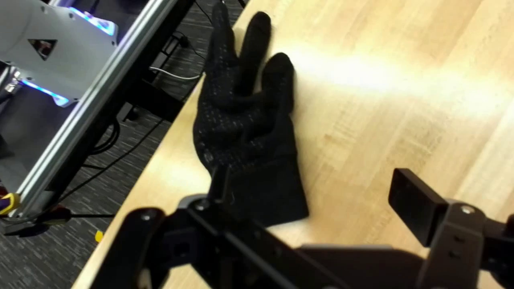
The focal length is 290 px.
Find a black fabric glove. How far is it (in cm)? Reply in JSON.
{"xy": [243, 133], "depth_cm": 25.6}
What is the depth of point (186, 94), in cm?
157.0
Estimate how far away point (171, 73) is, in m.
1.647
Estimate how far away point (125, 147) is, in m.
1.672
